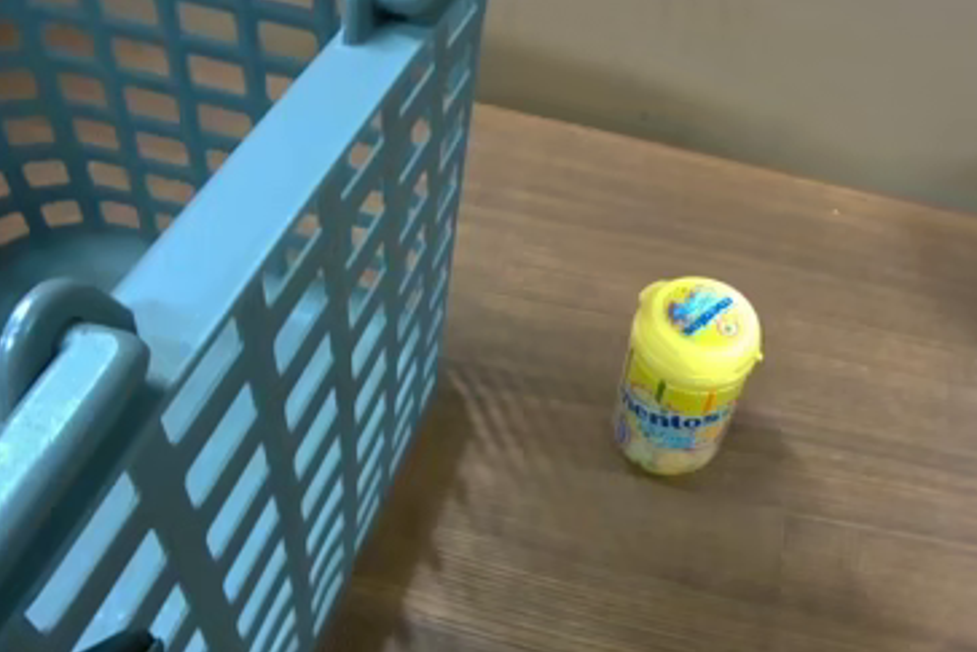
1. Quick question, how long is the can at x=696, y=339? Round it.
Estimated 4 inches.
